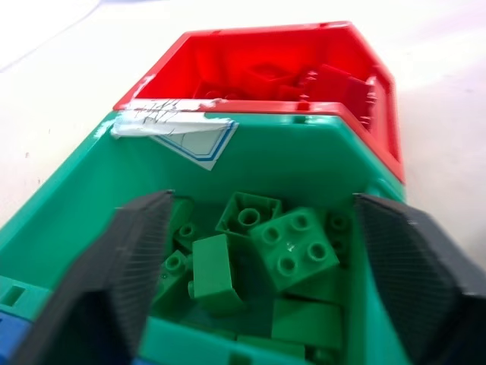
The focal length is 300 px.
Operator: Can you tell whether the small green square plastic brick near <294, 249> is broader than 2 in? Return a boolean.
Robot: False
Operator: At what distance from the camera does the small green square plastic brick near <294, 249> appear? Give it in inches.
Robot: 5.9 in
